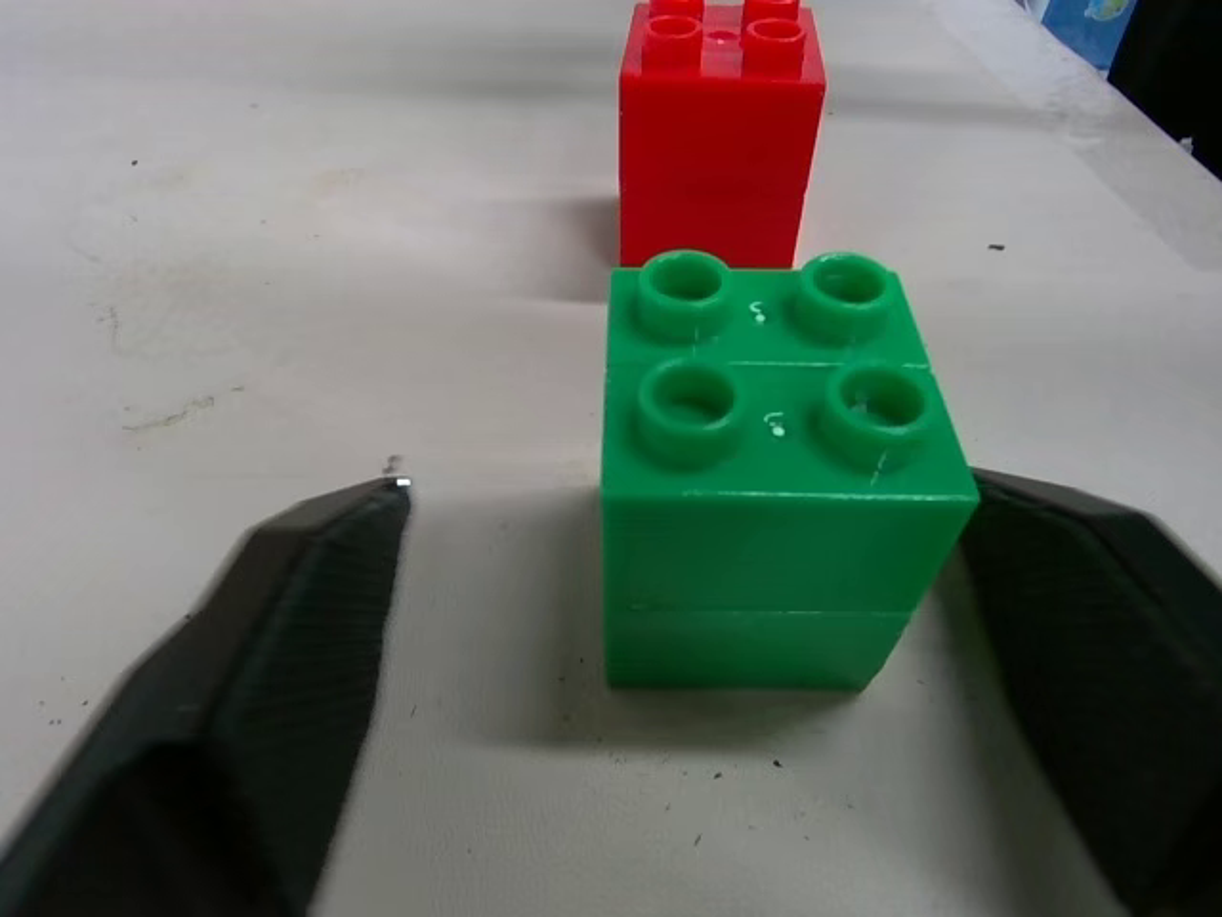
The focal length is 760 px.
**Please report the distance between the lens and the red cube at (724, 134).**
about 11.8 cm

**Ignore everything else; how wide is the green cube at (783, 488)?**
about 3.3 cm

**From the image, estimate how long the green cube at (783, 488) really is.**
about 4.8 cm

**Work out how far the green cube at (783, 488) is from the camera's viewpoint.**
about 6.6 cm

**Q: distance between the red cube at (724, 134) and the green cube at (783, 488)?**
about 7.4 cm

